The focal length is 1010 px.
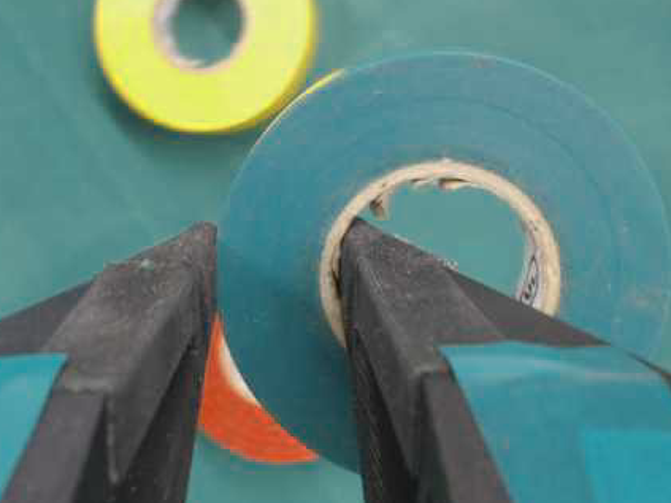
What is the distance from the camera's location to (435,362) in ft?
0.321

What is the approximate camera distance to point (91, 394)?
0.091 m

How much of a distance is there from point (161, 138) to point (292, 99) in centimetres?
5.0

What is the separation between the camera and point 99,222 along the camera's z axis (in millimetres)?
368

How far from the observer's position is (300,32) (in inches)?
13.29

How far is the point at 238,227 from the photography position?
0.150 meters

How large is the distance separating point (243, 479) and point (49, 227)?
0.117 metres

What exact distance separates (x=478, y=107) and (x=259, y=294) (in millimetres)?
43

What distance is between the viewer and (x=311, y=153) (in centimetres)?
14.6

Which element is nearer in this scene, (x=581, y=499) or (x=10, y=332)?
(x=581, y=499)

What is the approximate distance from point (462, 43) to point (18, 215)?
0.174m

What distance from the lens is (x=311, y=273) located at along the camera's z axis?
152 mm

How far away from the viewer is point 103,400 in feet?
0.299

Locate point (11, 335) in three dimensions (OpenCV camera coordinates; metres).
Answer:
(-0.034, 0.009, 0.105)

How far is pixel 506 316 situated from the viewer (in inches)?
4.49

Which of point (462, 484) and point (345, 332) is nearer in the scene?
point (462, 484)

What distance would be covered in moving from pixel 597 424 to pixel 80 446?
0.139ft

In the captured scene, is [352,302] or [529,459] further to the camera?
[352,302]

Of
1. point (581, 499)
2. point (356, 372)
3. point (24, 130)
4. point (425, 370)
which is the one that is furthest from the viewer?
point (24, 130)

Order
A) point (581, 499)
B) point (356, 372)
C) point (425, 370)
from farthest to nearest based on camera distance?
1. point (356, 372)
2. point (425, 370)
3. point (581, 499)

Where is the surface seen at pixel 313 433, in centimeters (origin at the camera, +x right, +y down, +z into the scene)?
(-0.3, 2.8, 15.8)

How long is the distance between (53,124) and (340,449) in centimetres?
24.8

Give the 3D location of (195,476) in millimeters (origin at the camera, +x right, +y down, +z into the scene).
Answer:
(-51, 82, 368)
